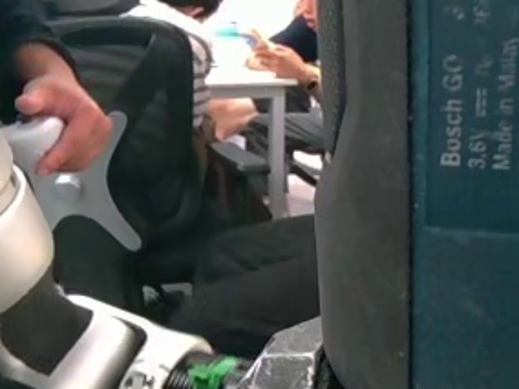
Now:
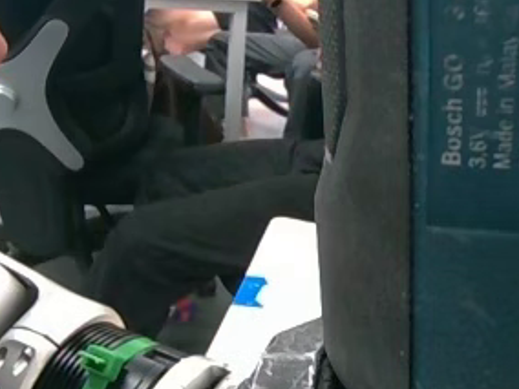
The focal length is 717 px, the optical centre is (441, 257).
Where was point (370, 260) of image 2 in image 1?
on the gripper
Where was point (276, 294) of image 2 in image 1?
hidden
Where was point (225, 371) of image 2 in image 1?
out of view
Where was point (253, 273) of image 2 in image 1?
hidden
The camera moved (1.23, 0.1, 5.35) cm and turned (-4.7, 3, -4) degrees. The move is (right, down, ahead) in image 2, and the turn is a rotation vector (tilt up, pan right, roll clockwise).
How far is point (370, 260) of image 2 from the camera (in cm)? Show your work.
In image 1: it moves with the camera, so can't triangulate
Depth by eye ~ 6.6 cm
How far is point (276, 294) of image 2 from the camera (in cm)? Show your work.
In image 1: hidden, so can't triangulate
Depth by eye ~ 50.5 cm
